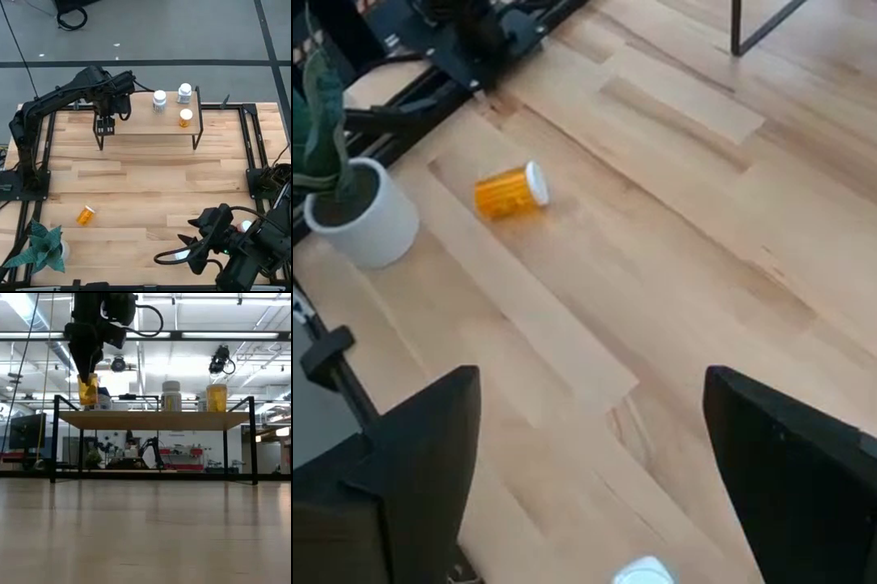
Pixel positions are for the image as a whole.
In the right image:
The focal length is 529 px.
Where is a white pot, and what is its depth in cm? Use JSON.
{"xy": [366, 219], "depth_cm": 51.9}
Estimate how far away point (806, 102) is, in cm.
51.3
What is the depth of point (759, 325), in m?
0.429
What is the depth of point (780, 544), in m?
0.079
